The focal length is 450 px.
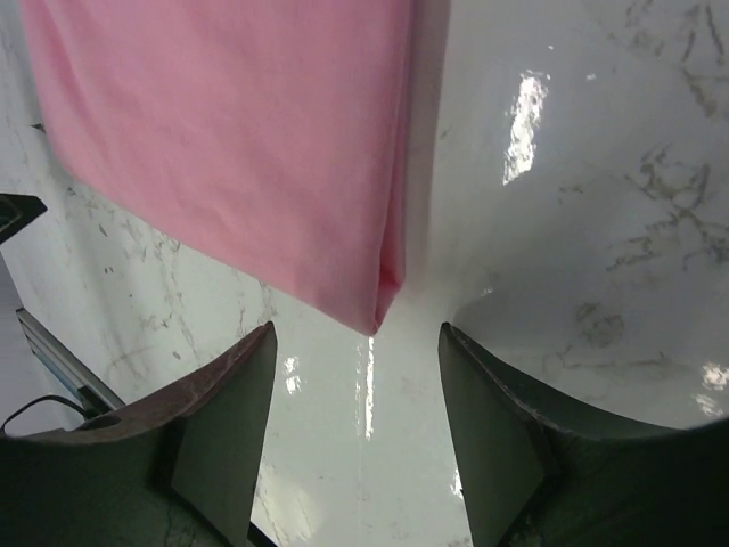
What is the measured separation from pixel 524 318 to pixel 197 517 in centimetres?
10.0

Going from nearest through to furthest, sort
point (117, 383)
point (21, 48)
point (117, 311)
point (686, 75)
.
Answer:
point (686, 75)
point (21, 48)
point (117, 311)
point (117, 383)

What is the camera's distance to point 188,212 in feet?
0.668

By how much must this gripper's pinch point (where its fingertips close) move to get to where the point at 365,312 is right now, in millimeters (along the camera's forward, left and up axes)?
(10, -3, 7)

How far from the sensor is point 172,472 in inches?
2.67

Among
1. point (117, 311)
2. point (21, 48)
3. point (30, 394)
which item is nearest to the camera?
point (21, 48)

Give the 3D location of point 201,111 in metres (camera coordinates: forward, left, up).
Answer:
(0.176, 0.064, 0.065)

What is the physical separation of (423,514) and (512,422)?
6.02 inches

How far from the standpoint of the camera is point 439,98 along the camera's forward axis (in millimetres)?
124

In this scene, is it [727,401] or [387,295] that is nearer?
[727,401]

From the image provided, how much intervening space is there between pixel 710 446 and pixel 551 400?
0.047 meters

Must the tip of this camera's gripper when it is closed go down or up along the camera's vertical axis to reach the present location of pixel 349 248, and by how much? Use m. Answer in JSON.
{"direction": "up", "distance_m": 0.030}

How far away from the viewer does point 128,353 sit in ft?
1.283

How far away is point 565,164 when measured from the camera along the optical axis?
0.362 feet

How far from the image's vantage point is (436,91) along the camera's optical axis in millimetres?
124

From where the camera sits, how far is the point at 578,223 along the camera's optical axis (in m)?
0.114

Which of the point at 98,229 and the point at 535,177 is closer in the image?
the point at 535,177

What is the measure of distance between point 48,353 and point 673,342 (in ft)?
2.411

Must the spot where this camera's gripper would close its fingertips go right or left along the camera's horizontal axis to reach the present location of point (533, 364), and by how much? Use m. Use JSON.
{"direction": "right", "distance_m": 0.055}

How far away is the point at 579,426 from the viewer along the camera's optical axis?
0.220ft

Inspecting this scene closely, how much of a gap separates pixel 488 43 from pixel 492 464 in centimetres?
9.9

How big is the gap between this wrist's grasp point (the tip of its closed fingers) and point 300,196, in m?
0.054

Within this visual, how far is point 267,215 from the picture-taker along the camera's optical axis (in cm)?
17.4

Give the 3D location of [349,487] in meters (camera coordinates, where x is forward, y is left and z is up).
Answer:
(0.237, 0.007, -0.113)

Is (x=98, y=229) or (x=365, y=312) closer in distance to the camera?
(x=365, y=312)

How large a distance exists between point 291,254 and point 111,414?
0.331ft

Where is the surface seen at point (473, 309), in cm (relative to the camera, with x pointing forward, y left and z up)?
(14.4, -3.6, -1.1)
